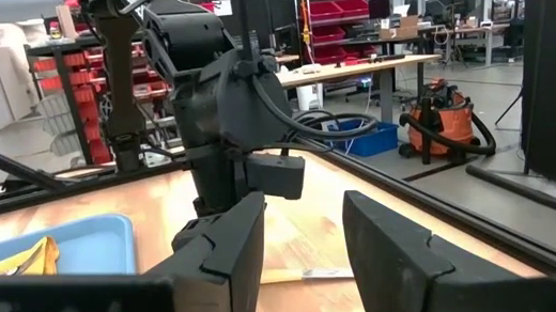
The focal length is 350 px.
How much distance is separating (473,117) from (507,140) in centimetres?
44.8

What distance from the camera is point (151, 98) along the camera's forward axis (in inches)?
82.91

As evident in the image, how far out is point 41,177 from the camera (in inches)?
25.39

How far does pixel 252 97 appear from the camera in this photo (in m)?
0.275

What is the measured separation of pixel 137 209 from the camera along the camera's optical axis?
580 millimetres

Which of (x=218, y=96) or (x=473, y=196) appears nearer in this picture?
(x=218, y=96)

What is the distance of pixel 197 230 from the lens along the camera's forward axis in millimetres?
305

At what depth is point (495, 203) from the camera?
195.1cm

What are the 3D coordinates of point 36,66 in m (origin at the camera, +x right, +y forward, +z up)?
(-1.526, 2.110, 0.564)

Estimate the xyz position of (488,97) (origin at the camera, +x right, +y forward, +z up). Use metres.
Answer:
(2.208, 3.663, 0.615)

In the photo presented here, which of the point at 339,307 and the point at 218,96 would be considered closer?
the point at 218,96

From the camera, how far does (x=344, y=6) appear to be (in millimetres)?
3767

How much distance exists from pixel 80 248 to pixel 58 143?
222.6 cm

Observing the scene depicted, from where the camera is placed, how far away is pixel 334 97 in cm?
427.4

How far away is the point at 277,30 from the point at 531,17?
262.0 cm

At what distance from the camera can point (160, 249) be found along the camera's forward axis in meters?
0.461

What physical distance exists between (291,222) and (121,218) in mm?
247

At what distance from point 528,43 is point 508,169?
2.584 feet

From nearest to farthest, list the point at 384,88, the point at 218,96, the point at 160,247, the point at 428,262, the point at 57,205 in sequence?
the point at 428,262
the point at 218,96
the point at 160,247
the point at 57,205
the point at 384,88

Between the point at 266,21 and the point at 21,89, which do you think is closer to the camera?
the point at 266,21

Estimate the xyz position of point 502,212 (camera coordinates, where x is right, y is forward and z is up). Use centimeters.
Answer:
(118.5, 186.4, -29.7)

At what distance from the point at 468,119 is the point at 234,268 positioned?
8.917 ft

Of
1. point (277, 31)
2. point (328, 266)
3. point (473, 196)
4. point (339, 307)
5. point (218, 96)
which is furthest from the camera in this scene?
point (277, 31)
